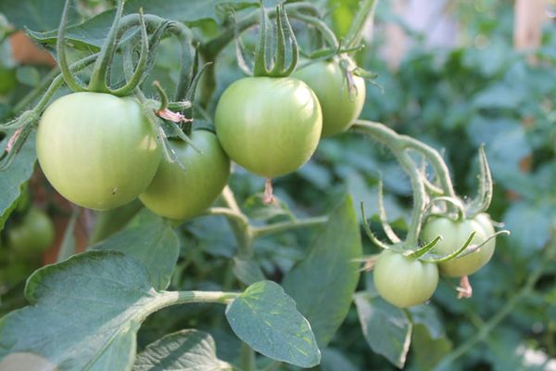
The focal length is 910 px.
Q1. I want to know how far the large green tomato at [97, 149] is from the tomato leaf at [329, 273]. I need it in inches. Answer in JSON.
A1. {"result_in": 7.9}

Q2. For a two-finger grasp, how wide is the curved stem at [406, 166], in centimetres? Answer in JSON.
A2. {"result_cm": 0.7}

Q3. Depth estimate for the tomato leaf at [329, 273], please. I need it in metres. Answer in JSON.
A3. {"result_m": 0.542}

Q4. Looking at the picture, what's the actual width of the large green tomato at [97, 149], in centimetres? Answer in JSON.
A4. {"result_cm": 5.4}

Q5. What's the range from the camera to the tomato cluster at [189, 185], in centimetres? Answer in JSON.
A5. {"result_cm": 44.8}

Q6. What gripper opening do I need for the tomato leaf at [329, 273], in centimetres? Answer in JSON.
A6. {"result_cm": 3.7}

